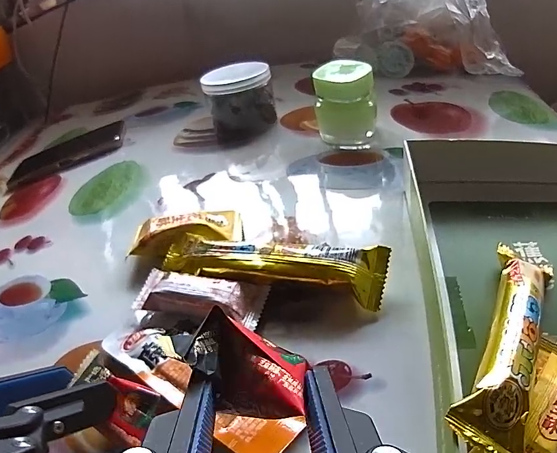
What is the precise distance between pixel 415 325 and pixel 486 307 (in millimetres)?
40

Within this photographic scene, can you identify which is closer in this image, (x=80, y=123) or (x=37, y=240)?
(x=37, y=240)

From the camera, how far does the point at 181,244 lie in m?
0.251

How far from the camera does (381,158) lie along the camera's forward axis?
0.322 m

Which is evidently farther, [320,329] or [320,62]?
[320,62]

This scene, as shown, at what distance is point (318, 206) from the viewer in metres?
0.283

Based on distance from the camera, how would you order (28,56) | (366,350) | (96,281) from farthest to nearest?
(28,56) > (96,281) > (366,350)

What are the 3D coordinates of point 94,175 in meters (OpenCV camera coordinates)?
(-0.192, -0.057, 0.394)

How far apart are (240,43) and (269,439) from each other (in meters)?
0.587

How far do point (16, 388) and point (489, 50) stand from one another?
20.62 inches

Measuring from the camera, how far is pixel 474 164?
26.0 centimetres

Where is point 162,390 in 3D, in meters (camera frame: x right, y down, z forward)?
(-0.054, 0.076, 0.173)

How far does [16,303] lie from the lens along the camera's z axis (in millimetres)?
256

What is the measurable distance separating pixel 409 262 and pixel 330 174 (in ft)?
0.370

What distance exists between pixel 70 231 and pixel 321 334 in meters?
0.239

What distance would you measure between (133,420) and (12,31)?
768 mm

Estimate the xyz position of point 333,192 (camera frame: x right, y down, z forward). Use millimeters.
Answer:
(40, -25, 295)

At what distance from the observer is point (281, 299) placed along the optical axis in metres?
0.220

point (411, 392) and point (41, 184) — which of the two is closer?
point (411, 392)

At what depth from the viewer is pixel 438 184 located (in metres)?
0.271

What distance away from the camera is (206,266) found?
0.747 ft

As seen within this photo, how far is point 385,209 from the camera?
0.881ft

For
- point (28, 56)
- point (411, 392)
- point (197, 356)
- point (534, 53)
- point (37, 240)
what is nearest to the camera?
point (197, 356)
